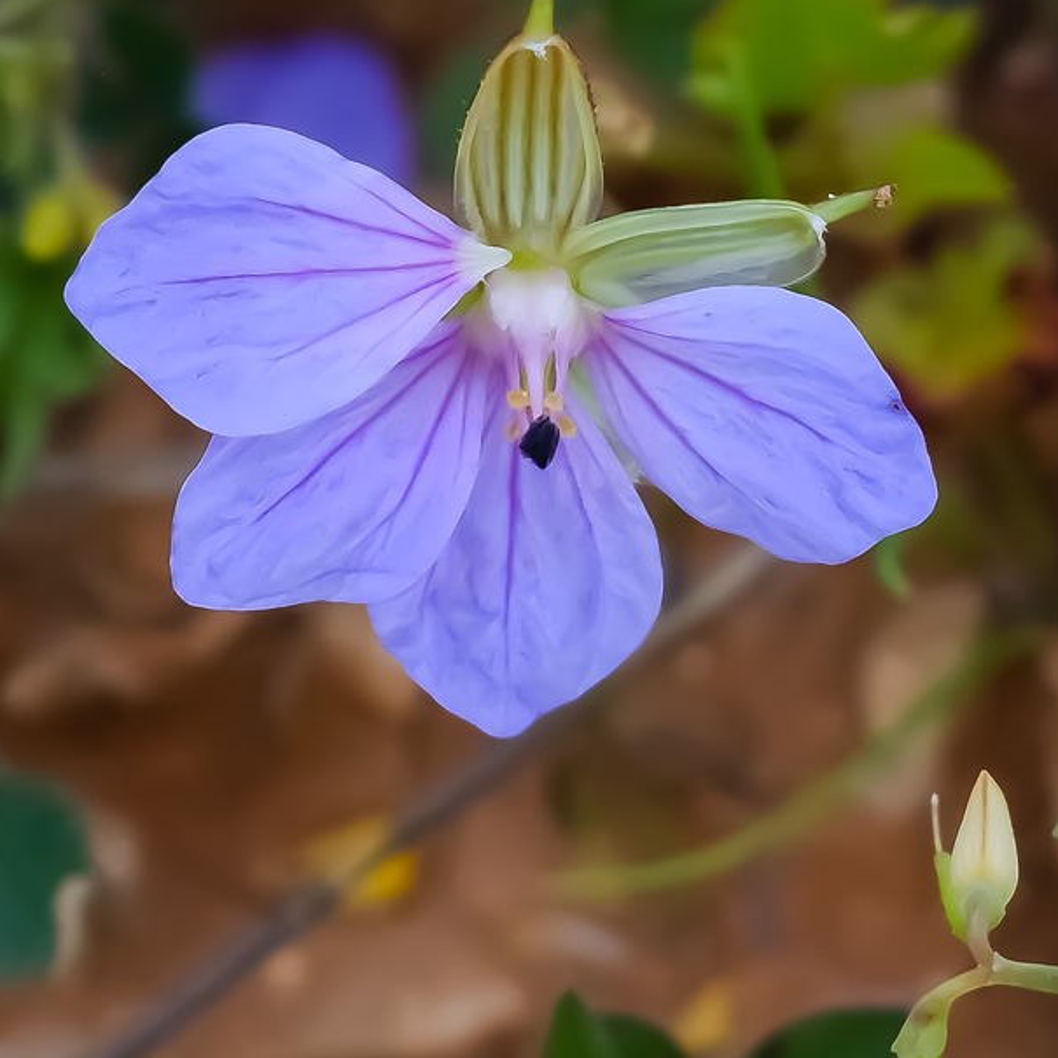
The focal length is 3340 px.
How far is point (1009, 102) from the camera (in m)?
0.171
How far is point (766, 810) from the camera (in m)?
0.170
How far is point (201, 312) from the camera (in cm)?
11.8
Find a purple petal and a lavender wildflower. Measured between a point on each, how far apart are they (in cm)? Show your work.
Purple petal: at (271, 280), depth ≈ 12.0 cm
Lavender wildflower: at (487, 387), depth ≈ 13.0 cm
Difference across the image ≈ 0.9 cm
Depth difference = 13.0 − 12.0 = 1.0 cm
Total distance = √(difference across the image² + depth difference²) = √(0.9² + 1.0²) = 1.3 cm
